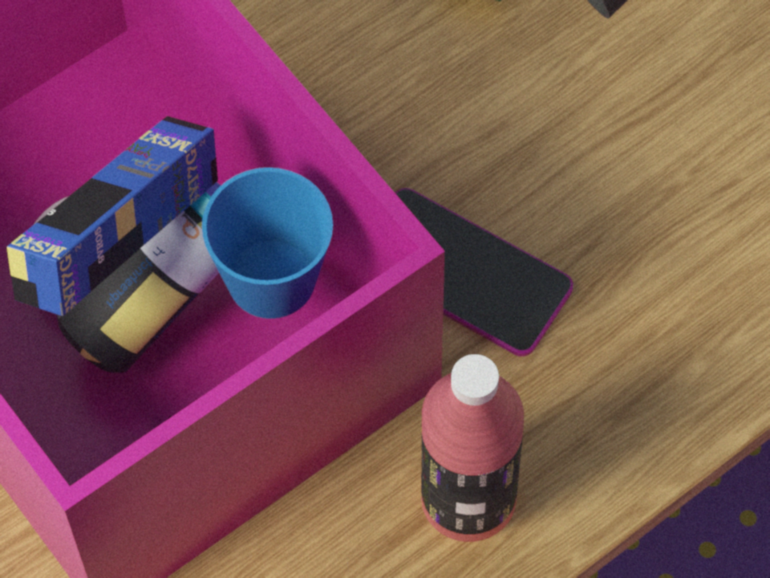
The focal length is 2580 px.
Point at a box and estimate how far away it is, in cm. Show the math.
Pixel: (112, 215)
Opposite edges: (86, 182), (141, 246)
Span in the image = sqrt((141 - 86)^2 + (246 - 182)^2) = 84 px
True span: about 5.6 cm
Distance = focal length * true span / span in the image = 2580 * 5.6 / 84 = 172.0 cm
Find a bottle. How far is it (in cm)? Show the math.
Pixel: (471, 451)
Opposite edges: (421, 447), (520, 449)
Span in the image = sqrt((520 - 421)^2 + (449 - 447)^2) = 99 px
True span: about 6.7 cm
Distance = focal length * true span / span in the image = 2580 * 6.7 / 99 = 174.6 cm
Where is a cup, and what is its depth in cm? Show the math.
Pixel: (268, 239)
Opposite edges: (240, 306), (285, 170)
Span in the image = sqrt((285 - 240)^2 + (306 - 170)^2) = 143 px
True span: about 10.0 cm
Distance = focal length * true span / span in the image = 2580 * 10.0 / 143 = 180.4 cm
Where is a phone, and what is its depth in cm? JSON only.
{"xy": [492, 279], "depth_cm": 191.6}
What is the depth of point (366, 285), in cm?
167.9
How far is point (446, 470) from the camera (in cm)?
172.5
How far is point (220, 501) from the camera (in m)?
1.777
